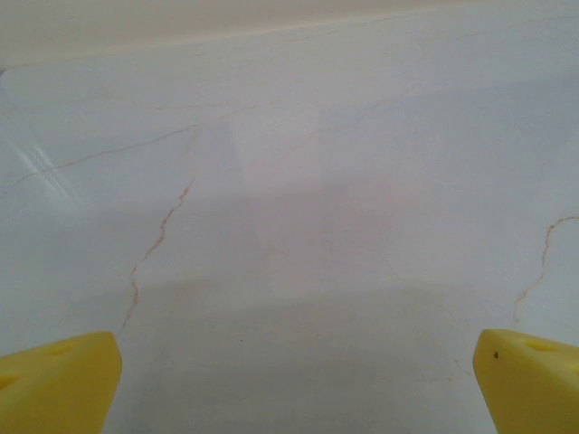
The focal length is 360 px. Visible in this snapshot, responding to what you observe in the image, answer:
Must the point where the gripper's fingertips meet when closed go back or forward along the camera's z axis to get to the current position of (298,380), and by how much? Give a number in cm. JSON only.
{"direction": "forward", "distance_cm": 5.5}

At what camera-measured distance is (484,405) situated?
136 mm

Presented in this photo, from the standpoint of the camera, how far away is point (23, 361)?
2.93 inches

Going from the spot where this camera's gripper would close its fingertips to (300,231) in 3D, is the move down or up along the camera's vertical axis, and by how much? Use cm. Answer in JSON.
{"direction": "up", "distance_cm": 2.7}

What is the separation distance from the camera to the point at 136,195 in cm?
23.0

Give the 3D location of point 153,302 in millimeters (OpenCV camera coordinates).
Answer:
(-69, 43, 179)

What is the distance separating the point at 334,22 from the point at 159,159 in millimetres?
244

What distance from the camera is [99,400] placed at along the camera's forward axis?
0.085m

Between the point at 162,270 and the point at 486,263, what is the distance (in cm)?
16.6

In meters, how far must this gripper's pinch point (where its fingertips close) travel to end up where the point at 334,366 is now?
0.066

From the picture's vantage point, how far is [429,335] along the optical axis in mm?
155

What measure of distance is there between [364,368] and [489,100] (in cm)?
21.8

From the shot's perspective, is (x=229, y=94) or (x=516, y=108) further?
(x=229, y=94)

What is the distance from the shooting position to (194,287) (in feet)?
0.596

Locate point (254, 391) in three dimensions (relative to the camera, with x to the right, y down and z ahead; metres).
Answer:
(-0.015, 0.073, 0.147)

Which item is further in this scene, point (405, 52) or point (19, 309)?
point (405, 52)

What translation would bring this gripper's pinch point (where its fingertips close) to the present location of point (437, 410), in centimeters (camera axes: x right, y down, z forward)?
(5.5, 4.0, 4.3)

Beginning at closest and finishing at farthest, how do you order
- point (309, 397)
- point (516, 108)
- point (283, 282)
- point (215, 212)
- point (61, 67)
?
point (309, 397), point (283, 282), point (215, 212), point (516, 108), point (61, 67)

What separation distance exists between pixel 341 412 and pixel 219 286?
8.2 centimetres

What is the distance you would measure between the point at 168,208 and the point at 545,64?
1.017 ft

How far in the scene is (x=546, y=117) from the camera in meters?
0.241

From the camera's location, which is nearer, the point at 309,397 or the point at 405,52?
the point at 309,397

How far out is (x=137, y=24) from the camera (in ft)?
1.203

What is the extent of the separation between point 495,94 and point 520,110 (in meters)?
0.024

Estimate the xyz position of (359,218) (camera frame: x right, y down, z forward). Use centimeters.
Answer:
(3.9, 0.1, 20.1)

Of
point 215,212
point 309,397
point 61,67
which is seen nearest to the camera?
point 309,397

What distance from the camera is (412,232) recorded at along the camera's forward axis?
0.191 metres
